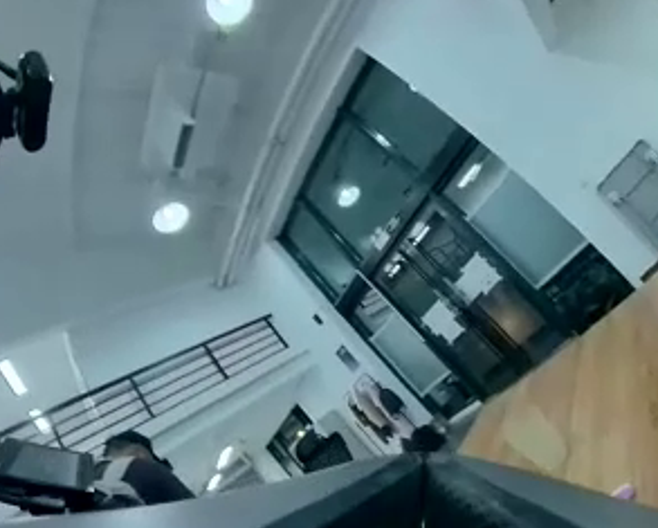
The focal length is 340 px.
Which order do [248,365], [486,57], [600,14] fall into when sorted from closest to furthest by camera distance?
[600,14]
[486,57]
[248,365]

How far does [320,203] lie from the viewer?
16.120ft

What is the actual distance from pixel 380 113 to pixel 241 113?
1.734m

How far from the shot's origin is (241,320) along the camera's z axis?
5344mm

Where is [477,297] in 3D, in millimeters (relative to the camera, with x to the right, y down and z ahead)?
(1600, 362, 3445)

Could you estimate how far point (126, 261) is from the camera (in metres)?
4.797

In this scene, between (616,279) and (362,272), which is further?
(362,272)

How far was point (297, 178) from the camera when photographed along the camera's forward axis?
475.1cm

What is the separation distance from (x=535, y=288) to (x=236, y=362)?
4026mm

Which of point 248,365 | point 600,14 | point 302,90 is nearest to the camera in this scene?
point 600,14

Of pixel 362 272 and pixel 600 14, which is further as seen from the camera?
pixel 362 272

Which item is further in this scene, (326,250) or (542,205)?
(326,250)

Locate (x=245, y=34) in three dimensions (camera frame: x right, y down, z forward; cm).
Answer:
(-102.0, -246.7, 349.4)

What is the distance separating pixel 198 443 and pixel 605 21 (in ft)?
20.010

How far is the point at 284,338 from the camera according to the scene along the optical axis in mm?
5476

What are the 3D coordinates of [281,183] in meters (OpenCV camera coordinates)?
(-0.657, -1.091, 4.738)

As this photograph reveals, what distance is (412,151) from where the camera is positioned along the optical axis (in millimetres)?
3735

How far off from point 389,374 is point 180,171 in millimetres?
3692

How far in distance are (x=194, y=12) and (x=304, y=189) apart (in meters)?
2.630

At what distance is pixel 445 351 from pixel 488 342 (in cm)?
57.6

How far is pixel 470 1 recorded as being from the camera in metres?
2.593

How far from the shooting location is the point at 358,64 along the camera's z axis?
383.1cm

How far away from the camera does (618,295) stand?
216.5 centimetres
